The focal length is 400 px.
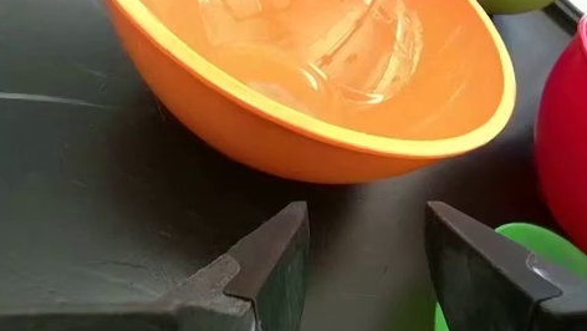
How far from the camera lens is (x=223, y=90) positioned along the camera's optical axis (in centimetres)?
13.1

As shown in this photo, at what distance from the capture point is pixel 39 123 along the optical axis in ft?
0.685

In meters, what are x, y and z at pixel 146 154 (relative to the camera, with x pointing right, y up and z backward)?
(-0.077, 0.006, -0.220)

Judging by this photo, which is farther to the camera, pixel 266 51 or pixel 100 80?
pixel 266 51

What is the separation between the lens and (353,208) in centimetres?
24.7

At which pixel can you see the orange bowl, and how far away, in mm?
(301, 49), 279 mm

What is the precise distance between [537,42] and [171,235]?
1.872 ft

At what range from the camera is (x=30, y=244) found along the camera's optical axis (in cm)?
17.7

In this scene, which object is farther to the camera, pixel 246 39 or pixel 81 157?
pixel 246 39

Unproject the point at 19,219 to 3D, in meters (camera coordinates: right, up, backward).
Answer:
(-0.116, -0.023, -0.181)

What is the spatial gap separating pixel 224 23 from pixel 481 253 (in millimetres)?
230

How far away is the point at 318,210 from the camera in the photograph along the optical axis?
0.237 m

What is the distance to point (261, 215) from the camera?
22.3cm

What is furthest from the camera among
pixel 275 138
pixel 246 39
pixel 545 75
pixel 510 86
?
pixel 545 75

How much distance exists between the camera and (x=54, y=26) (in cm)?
24.7

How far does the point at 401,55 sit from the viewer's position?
26.6cm

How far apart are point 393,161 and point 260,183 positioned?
0.324 feet

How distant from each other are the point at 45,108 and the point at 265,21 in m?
0.140
